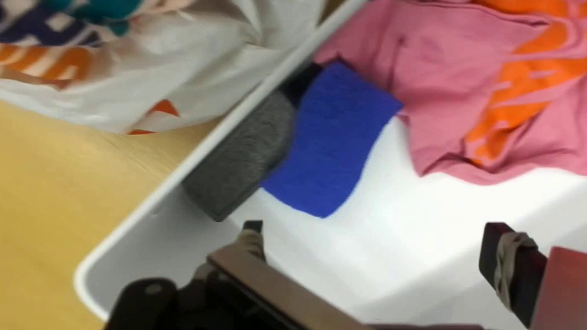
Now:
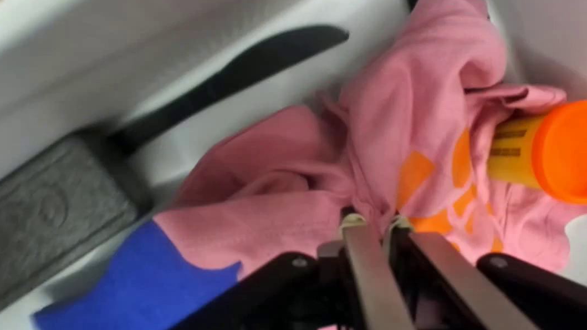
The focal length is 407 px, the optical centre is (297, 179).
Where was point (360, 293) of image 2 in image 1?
on the gripper
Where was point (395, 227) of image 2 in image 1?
on the gripper
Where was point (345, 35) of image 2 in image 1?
out of view
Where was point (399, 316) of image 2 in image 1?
on the gripper
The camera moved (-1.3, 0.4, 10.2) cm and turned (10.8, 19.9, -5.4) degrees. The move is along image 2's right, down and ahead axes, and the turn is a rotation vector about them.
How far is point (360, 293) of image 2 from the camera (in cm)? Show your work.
Match in image 1: it moves with the camera, so can't triangulate
Depth by eye ≈ 9.7 cm
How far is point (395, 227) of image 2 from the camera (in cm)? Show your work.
Match in image 1: it moves with the camera, so can't triangulate
Depth by eye ≈ 15.2 cm
